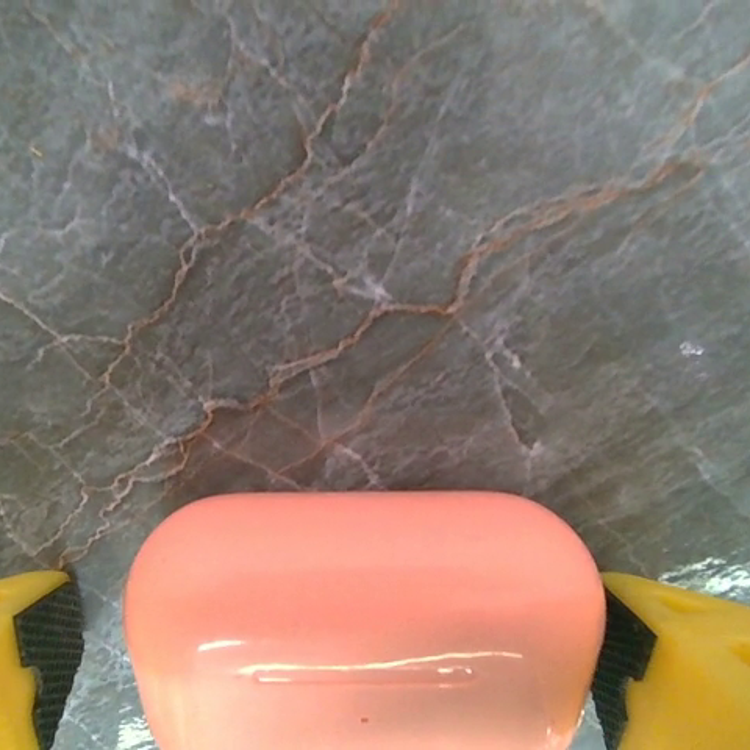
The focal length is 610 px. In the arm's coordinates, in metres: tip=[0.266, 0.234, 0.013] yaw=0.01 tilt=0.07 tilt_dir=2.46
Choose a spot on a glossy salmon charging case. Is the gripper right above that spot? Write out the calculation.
Glossy salmon charging case: at (313, 621)
Spot straight below the gripper: (330, 599)
Error right in the picture ≈ -0.001 m
Error up in the picture ≈ 0.016 m (measured parallel to the ground, though from here the point appears below the landing spot)
Picture right, in the arm's axes = (cos(yaw), sin(yaw)) = (cos(0.01), sin(0.01)) = (1.000, 0.010)
Picture up, in the arm's axes = (-sin(yaw), cos(yaw)) = (-0.010, 1.000)
Move = error right × picture right + error up × picture up = -0.001 × (1.000, 0.010) + 0.016 × (-0.010, 1.000) = (-0.001, 0.016) m
Goal = tip + move = (0.266, 0.234) + (-0.001, 0.016) = (0.265, 0.250) m
Length of the move = √((-0.001)² + 0.016²) = 0.016 m
Lined up (within 0.02 m)? 0.016 < 0.02, so yes
